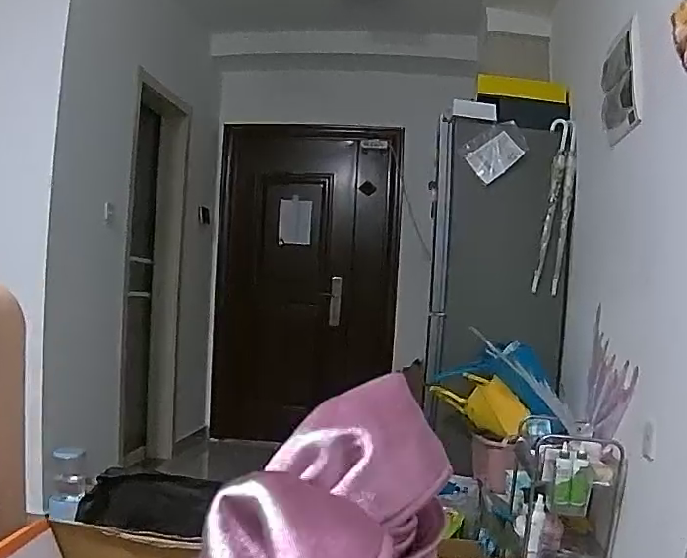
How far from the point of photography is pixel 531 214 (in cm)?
297.0

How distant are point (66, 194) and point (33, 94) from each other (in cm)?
43.7

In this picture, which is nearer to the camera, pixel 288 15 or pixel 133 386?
pixel 133 386

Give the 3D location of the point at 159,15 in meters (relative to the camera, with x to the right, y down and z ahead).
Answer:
(-0.924, -1.465, 3.706)

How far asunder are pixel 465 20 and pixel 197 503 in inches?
144.48

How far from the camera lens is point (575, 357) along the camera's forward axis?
2.67 m

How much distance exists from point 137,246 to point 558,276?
7.082 feet

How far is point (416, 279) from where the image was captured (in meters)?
4.78

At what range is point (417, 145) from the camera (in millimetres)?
4796

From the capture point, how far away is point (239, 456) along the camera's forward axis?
4.53 meters

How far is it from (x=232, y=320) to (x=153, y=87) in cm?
178.8

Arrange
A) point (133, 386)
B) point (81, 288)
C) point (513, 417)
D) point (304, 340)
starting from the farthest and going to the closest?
point (304, 340), point (133, 386), point (81, 288), point (513, 417)

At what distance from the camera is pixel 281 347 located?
484.0cm

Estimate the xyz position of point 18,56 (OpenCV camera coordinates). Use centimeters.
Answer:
(-126.1, -97.2, 269.4)

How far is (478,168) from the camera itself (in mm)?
2995

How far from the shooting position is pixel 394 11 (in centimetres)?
416.8

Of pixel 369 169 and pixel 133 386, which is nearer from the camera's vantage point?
pixel 133 386

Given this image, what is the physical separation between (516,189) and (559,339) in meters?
0.63

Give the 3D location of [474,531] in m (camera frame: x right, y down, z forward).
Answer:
(0.485, 0.884, 2.491)

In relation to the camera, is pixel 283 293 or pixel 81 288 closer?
pixel 81 288

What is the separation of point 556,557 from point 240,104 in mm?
3802

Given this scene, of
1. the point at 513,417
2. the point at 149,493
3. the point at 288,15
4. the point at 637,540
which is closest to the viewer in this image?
the point at 149,493

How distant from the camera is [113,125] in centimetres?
323.5
